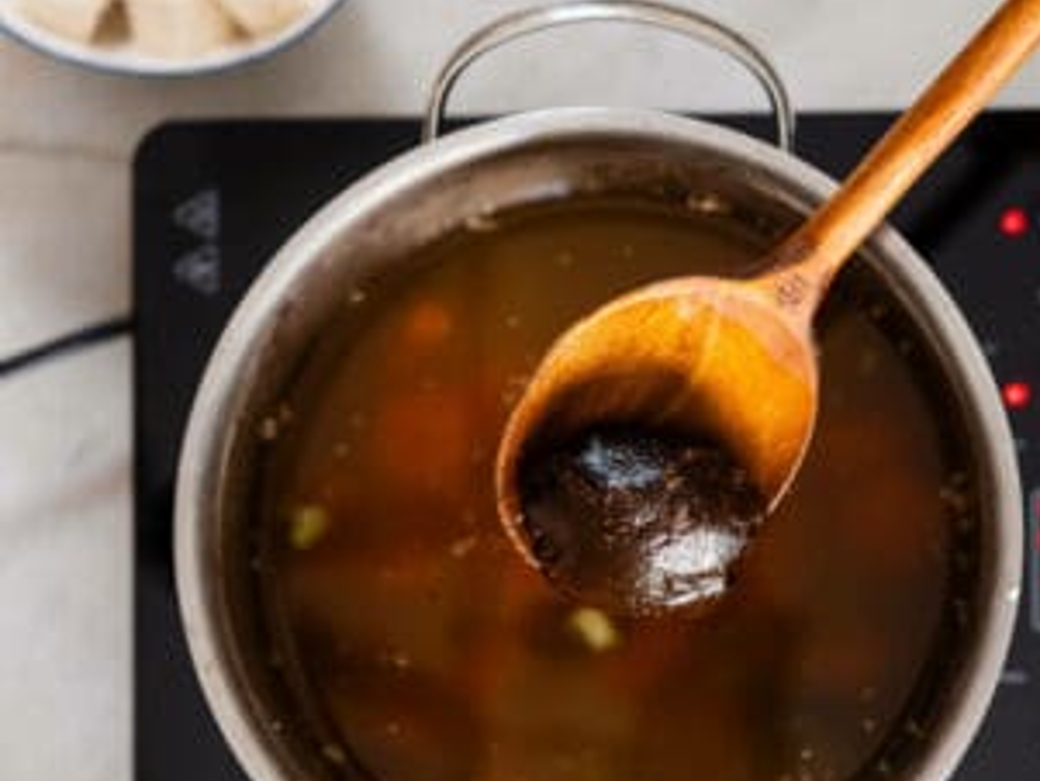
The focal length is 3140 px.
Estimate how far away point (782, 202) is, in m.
0.833
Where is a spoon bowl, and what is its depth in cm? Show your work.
Pixel: (675, 381)
Endpoints: (506, 426), (813, 350)
Size in the image = sqrt((813 - 506)^2 + (426 - 350)^2) = 316 px
Real size ≈ 8.0 cm
Depth = focal length * real size / size in the image = 3140 * 8.0 / 316 = 79.5 cm
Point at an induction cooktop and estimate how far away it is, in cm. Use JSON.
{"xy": [1038, 751], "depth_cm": 90.7}
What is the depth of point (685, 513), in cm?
79.4
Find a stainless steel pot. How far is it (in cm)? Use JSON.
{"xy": [323, 292], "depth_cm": 83.6}
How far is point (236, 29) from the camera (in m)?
0.895
